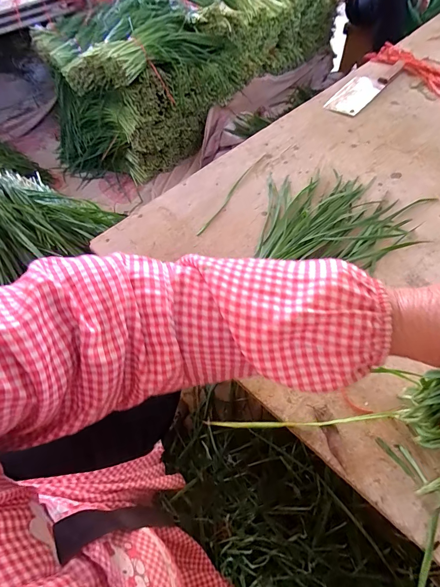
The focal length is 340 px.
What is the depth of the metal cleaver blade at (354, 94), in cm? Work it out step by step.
Edge pixels: (323, 106), (385, 85)
Actual size ≈ 16.3 cm
Size in the image = sqrt((385 - 323)^2 + (106 - 85)^2) = 65 px
Depth = focal length * actual size / size in the image = 340 * 16.3 / 65 = 85.3 cm
